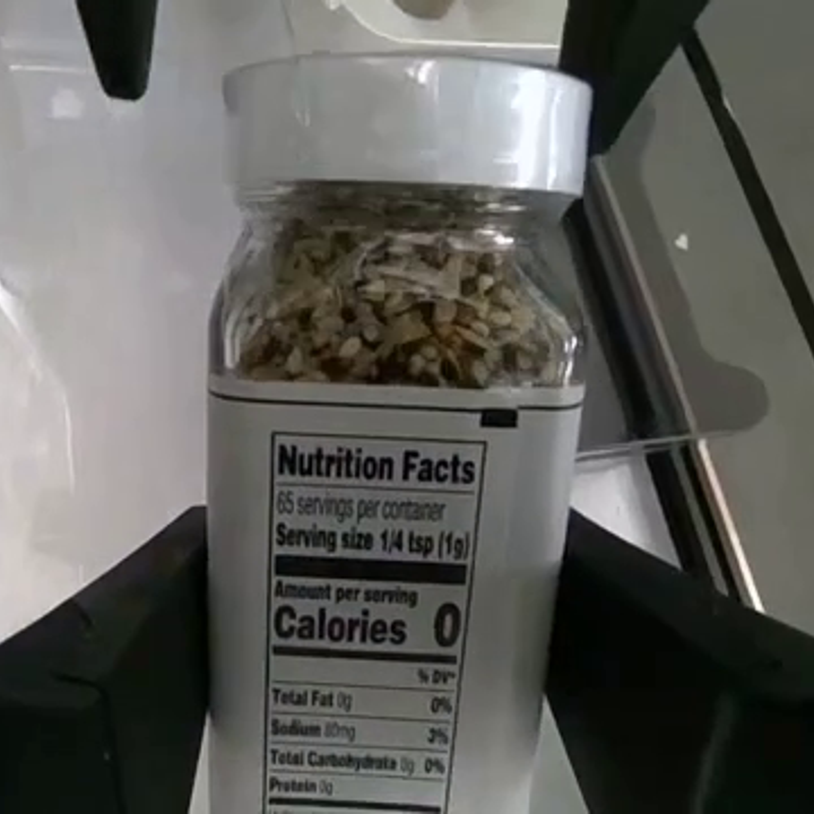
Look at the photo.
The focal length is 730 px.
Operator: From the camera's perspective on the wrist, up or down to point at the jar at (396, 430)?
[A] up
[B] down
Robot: [A]
